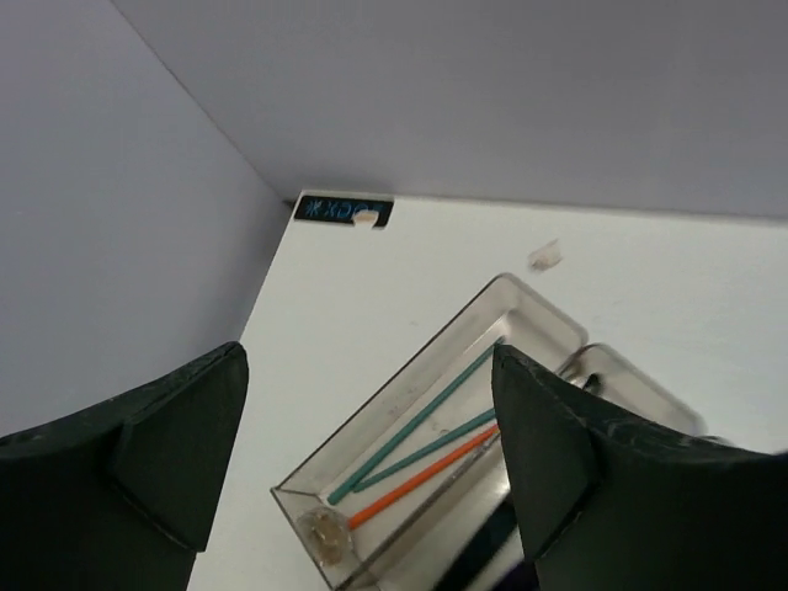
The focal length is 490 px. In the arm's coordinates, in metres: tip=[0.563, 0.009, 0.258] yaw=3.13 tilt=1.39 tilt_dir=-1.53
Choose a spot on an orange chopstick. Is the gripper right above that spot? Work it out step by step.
Orange chopstick: pixel (447, 461)
Spot straight below the gripper: (466, 466)
Error right in the image ~ -0.018 m
Error up in the image ~ 0.010 m
Image right, in the arm's axes = (cos(yaw), sin(yaw)) = (cos(3.13), sin(3.13)) = (-1.000, 0.012)
Image up, in the arm's axes = (-sin(yaw), cos(yaw)) = (-0.012, -1.000)
Move = error right * image right + error up * image up = -0.018 * (-1.000, 0.012) + 0.010 * (-0.012, -1.000) = (0.018, -0.010) m
Target = tip + move = (0.563, 0.009) + (0.018, -0.010) = (0.581, -0.001) m
Length of the move = sqrt(0.018**2 + (-0.010)**2) = 0.021 m
Lined up (within 0.02 m)? 0.021 >= 0.02, so no
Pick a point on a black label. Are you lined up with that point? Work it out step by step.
Black label: pixel (337, 209)
Spot straight below the gripper: (466, 466)
Error right in the image ~ -0.117 m
Error up in the image ~ 0.265 m
Image right, in the arm's axes = (cos(yaw), sin(yaw)) = (cos(3.13), sin(3.13)) = (-1.000, 0.012)
Image up, in the arm's axes = (-sin(yaw), cos(yaw)) = (-0.012, -1.000)
Move = error right * image right + error up * image up = -0.117 * (-1.000, 0.012) + 0.265 * (-0.012, -1.000) = (0.114, -0.266) m
Target = tip + move = (0.563, 0.009) + (0.114, -0.266) = (0.677, -0.257) m
Length of the move = sqrt(0.114**2 + (-0.266)**2) = 0.289 m
Lined up (within 0.02 m)? 0.289 >= 0.02, so no
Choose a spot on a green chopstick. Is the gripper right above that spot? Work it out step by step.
Green chopstick: pixel (400, 436)
Spot straight below the gripper: (466, 466)
Error right in the image ~ -0.054 m
Error up in the image ~ 0.030 m
Image right, in the arm's axes = (cos(yaw), sin(yaw)) = (cos(3.13), sin(3.13)) = (-1.000, 0.012)
Image up, in the arm's axes = (-sin(yaw), cos(yaw)) = (-0.012, -1.000)
Move = error right * image right + error up * image up = -0.054 * (-1.000, 0.012) + 0.030 * (-0.012, -1.000) = (0.054, -0.031) m
Target = tip + move = (0.563, 0.009) + (0.054, -0.031) = (0.617, -0.022) m
Length of the move = sqrt(0.054**2 + (-0.031)**2) = 0.062 m
Lined up (within 0.02 m)? 0.062 >= 0.02, so no
